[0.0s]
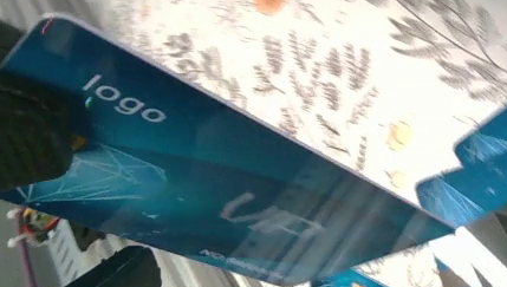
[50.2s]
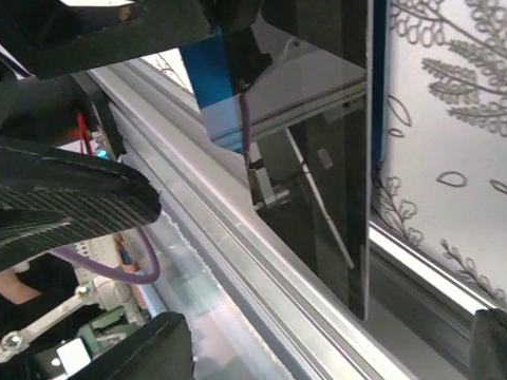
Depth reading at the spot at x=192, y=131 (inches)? 8.8
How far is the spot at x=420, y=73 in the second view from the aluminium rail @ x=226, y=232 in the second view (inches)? 5.4
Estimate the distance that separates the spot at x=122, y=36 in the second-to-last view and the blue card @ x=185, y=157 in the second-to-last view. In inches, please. 13.4
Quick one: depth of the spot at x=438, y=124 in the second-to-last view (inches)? 8.1
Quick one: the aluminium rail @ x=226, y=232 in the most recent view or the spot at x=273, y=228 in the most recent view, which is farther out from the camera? aluminium rail @ x=226, y=232 in the most recent view
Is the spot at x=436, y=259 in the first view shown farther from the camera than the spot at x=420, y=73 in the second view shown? Yes
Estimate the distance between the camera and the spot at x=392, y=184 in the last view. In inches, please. 3.2
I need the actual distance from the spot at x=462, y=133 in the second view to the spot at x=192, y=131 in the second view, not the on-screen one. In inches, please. 6.8
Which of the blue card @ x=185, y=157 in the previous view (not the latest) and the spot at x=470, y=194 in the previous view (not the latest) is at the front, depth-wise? blue card @ x=185, y=157 in the previous view (not the latest)
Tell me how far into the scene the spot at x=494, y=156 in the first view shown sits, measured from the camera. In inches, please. 7.3
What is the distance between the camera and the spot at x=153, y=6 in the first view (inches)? 14.7
